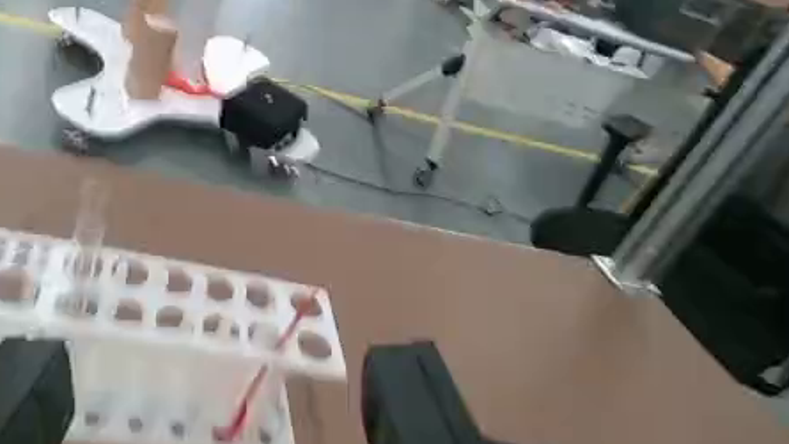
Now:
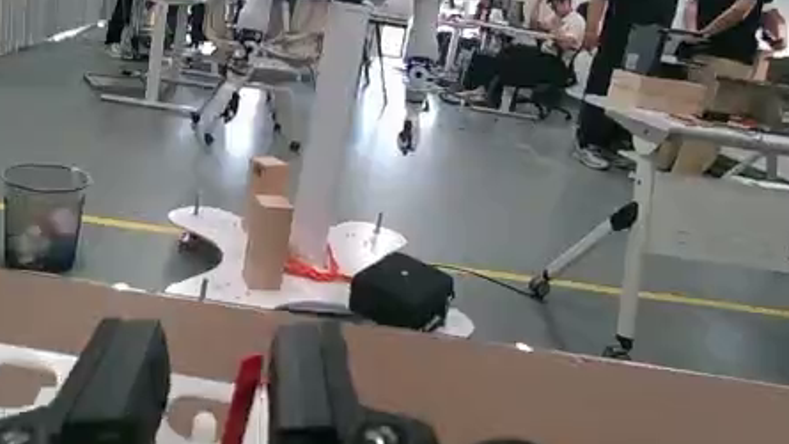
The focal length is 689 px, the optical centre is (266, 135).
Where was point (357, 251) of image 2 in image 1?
[227, 68]
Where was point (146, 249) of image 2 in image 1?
[27, 46]
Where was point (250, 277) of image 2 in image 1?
[132, 88]
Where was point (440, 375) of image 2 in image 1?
[331, 242]
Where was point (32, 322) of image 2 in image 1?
[80, 202]
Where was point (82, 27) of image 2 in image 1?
out of view
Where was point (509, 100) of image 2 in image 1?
out of view
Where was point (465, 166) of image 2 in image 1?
out of view
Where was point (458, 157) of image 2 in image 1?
out of view
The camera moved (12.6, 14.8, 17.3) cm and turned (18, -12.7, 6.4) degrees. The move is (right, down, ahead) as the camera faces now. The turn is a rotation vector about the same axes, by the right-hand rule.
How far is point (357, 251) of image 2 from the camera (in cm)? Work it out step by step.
Match in image 1: (227, 68)
Lens distortion: small
Corrected for the turn = (227, 68) rotated by (-18, 12.7, -6.4) degrees = (388, 284)
Shift in y = 284 - 251 = 33 px
Pixels from centre = 284 - 135 = 149 px
Depth = (focal length · move down - pixels from centre · move ahead) / shift = (689 · 14.8 - 149 · 17.3) / 33 = (10197.2 - 2577.7) / 33 = 7619.5 / 33 = 230.9 cm
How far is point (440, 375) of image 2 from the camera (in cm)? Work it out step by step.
Match in image 1: (331, 242)
Lens distortion: small
Corrected for the turn = (331, 242) rotated by (-18, 12.7, -6.4) degrees = (536, 477)
Shift in y = 477 - 375 = 102 px
Pixels from centre = 477 - 135 = 342 px
Depth = (focal length · move down - pixels from centre · move ahead) / shift = (689 · 14.8 - 342 · 17.3) / 102 = (10197.2 - 5916.6) / 102 = 4280.6 / 102 = 42.0 cm
